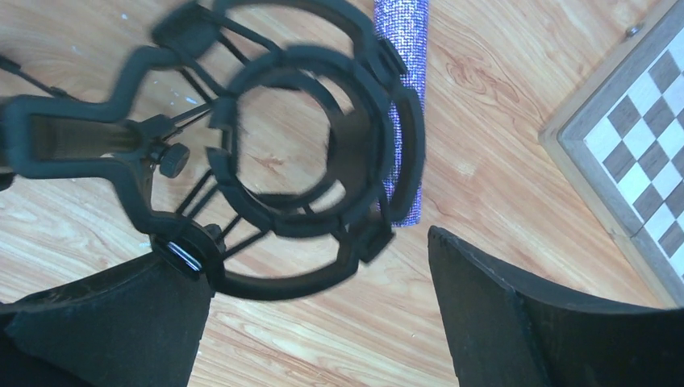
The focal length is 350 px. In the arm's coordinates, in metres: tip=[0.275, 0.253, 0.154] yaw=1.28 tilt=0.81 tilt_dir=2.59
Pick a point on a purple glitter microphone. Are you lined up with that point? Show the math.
Purple glitter microphone: at (411, 31)
Where the gripper would land if lowered vertically: (288, 197)
Gap right in the picture ≈ 0.087 m
Gap up in the picture ≈ 0.122 m
Picture right, in the arm's axes = (cos(yaw), sin(yaw)) = (cos(1.28), sin(1.28)) = (0.287, 0.958)
Picture up, in the arm's axes = (-sin(yaw), cos(yaw)) = (-0.958, 0.287)
Move = gap right × picture right + gap up × picture up = 0.087 × (0.287, 0.958) + 0.122 × (-0.958, 0.287) = (-0.092, 0.118) m
New position = tip + move = (0.275, 0.253) + (-0.092, 0.118) = (0.183, 0.371) m
Length of the move = √((-0.092)² + 0.118²) = 0.150 m
Lined up (within 0.02 m)? 0.150 ≥ 0.02, so no
